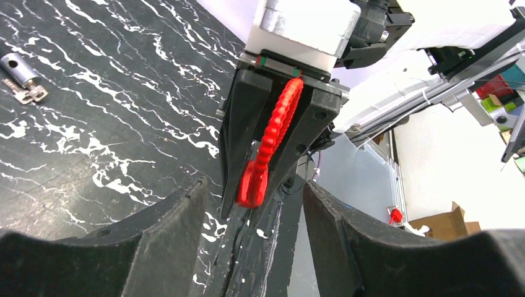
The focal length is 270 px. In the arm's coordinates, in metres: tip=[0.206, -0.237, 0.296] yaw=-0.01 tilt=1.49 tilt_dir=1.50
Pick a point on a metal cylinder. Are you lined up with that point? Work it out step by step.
Metal cylinder: pixel (13, 63)
Going straight down, the gripper lands at: (116, 262)
Offset right in the picture ≈ -0.192 m
Offset up in the picture ≈ 0.217 m
Picture right, in the arm's axes = (cos(yaw), sin(yaw)) = (cos(-0.01), sin(-0.01)) = (1.000, -0.010)
Picture up, in the arm's axes = (-sin(yaw), cos(yaw)) = (0.010, 1.000)
Move = offset right × picture right + offset up × picture up = -0.192 × (1.000, -0.010) + 0.217 × (0.010, 1.000) = (-0.190, 0.219) m
Target = tip + move = (0.206, -0.237) + (-0.190, 0.219) = (0.016, -0.018) m
Distance to move = √((-0.190)² + 0.219²) = 0.290 m
Lined up (within 0.02 m)? 0.290 ≥ 0.02, so no
